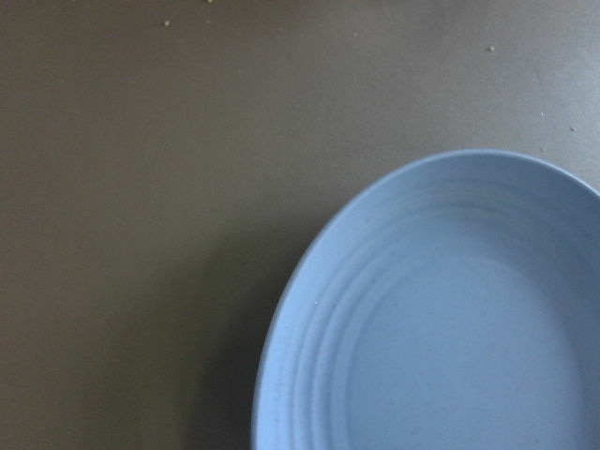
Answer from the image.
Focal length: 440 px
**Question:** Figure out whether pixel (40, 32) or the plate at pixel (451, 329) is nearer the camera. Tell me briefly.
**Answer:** pixel (40, 32)

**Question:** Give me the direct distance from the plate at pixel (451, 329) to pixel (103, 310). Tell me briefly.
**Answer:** About 153mm apart.

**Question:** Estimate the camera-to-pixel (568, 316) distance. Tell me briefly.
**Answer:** That's 229mm.

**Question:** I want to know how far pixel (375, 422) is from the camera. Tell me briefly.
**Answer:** Close to 188mm.

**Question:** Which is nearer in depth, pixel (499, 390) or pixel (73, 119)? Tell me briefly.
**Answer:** It's pixel (73, 119).

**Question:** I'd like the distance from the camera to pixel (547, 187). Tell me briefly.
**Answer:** 216mm from the camera.

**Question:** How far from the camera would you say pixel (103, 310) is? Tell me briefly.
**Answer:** About 164mm from the camera.

